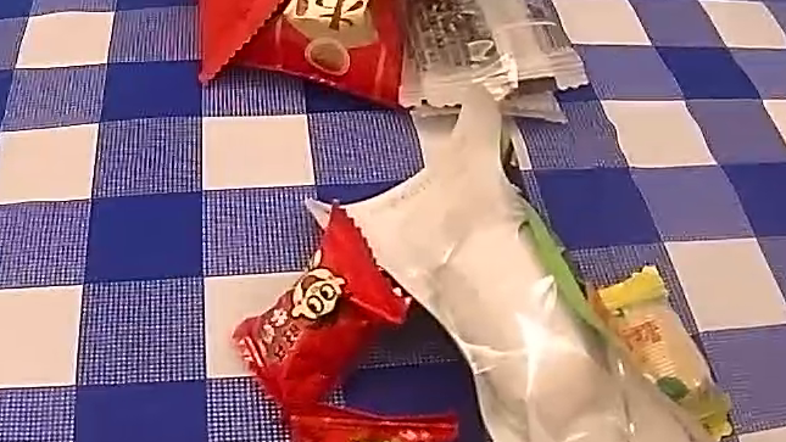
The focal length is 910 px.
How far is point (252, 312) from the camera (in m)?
0.202
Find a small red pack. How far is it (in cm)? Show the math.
Location: (323, 324)
Opposite edges: (253, 375), (373, 257)
Size in the image = sqrt((373 - 253)^2 + (375 - 257)^2) = 168 px
Physical size ≈ 3.5 cm
Distance from the camera = focal length * physical size / size in the image = 910 * 3.5 / 168 = 19.0 cm
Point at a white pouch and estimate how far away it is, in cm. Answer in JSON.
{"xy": [574, 423], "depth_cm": 16.0}
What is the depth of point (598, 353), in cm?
17.0
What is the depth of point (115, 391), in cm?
18.6
